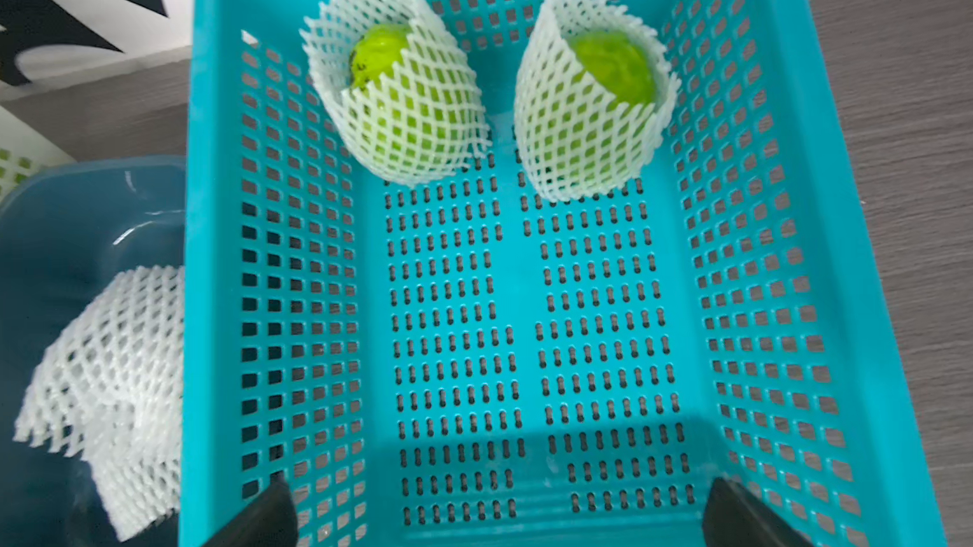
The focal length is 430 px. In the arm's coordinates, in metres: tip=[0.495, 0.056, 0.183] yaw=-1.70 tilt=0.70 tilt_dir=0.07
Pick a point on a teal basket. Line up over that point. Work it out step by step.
Teal basket: at (501, 371)
Spot straight below the gripper: (558, 413)
Offset right in the picture ≈ -0.034 m
Offset up in the picture ≈ 0.022 m
Picture right, in the arm's axes = (cos(yaw), sin(yaw)) = (cos(-1.70), sin(-1.70)) = (-0.129, -0.992)
Picture up, in the arm's axes = (-sin(yaw), cos(yaw)) = (0.992, -0.129)
Move = offset right × picture right + offset up × picture up = -0.034 × (-0.129, -0.992) + 0.022 × (0.992, -0.129) = (0.026, 0.031) m
Goal = tip + move = (0.495, 0.056) + (0.026, 0.031) = (0.521, 0.087) m
Distance to move = √(0.026² + 0.031²) = 0.040 m
Lined up before moving (within 0.02 m)? 0.040 ≥ 0.02, so no
